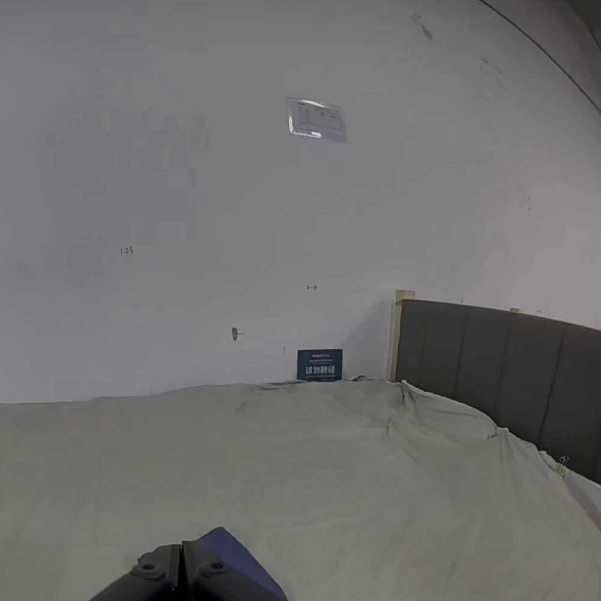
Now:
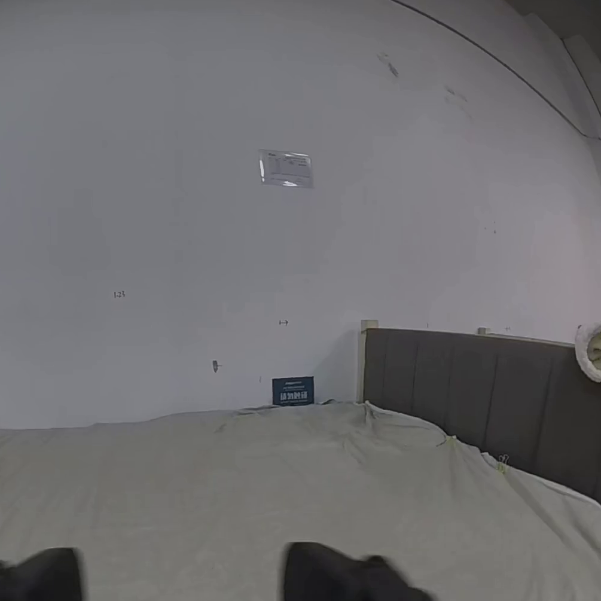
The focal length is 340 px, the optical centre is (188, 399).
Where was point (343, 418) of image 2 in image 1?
[379, 399]
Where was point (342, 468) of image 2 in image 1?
[392, 462]
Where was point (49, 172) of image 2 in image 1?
[49, 119]
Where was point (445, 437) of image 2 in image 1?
[496, 429]
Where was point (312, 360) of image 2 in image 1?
[341, 331]
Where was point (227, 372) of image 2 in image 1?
[249, 341]
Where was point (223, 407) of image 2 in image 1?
[242, 381]
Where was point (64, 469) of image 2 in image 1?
[59, 455]
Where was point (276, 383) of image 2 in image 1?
[302, 355]
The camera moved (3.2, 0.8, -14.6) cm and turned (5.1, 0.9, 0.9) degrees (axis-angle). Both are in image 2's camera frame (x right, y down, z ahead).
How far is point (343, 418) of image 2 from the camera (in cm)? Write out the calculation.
Match in image 1: (379, 399)
Lens distortion: too large to triangulate
Depth by eye ~ 102.1 cm
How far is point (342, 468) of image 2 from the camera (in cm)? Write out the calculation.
Match in image 1: (392, 462)
Lens distortion: too large to triangulate
Depth by eye ~ 69.9 cm
